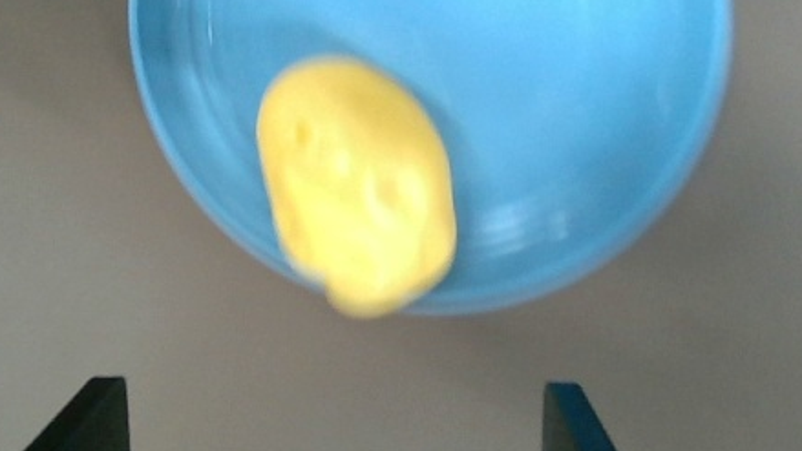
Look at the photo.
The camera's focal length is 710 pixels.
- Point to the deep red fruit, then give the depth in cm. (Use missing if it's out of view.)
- missing
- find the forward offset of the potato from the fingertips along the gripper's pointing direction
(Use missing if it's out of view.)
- 6.9cm
